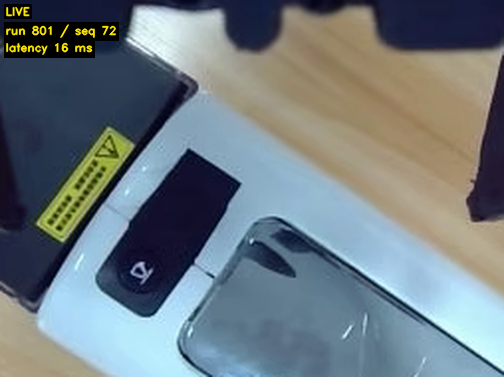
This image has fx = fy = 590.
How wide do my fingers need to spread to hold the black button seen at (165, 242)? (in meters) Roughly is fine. About 0.02 metres
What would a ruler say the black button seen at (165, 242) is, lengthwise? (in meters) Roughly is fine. About 0.05 metres
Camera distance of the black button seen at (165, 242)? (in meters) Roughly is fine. About 0.17 metres
